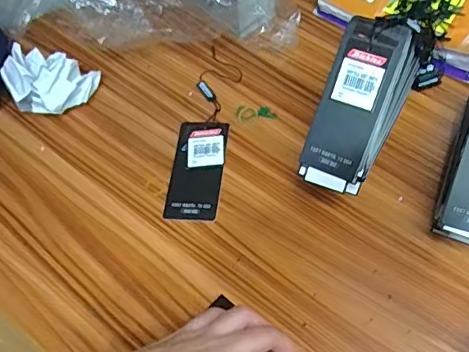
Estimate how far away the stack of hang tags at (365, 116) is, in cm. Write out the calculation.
Endpoints: (391, 21), (330, 190)
Real size ~ 15.5 cm
Size in pixels = sqrt((391 - 330)**2 + (190 - 21)**2) = 180 px
Focal length ~ 490 px
Depth = focal length * real size / size in pixels = 490 * 15.5 / 180 = 42.2 cm
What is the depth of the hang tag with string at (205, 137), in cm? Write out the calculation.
Endpoints: (213, 45), (180, 221)
Real size ~ 17.5 cm
Size in pixels = sqrt((213 - 180)**2 + (221 - 45)**2) = 179 px
Depth = focal length * real size / size in pixels = 490 * 17.5 / 179 = 47.9 cm
